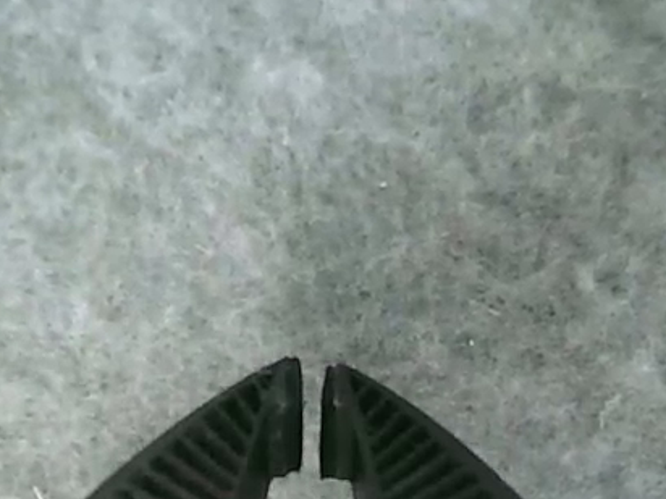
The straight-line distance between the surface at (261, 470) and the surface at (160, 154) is 5.5 cm.
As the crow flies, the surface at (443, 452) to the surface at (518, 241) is 4.2 cm.
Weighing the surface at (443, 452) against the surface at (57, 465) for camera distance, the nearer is the surface at (443, 452).
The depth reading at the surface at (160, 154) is 12.6 cm.
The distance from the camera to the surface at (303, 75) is 12.3 cm.
